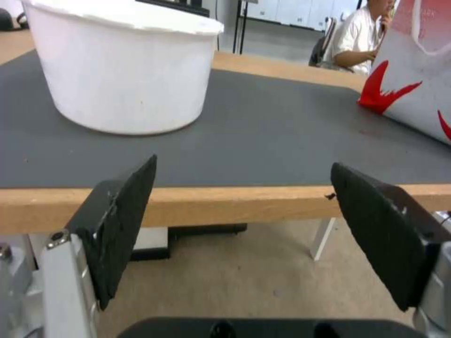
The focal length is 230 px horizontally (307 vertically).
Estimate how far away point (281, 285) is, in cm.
117.1
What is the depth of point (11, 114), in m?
0.263
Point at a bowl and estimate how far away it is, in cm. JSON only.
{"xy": [122, 71], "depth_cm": 23.1}
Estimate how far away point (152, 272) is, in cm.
110.2
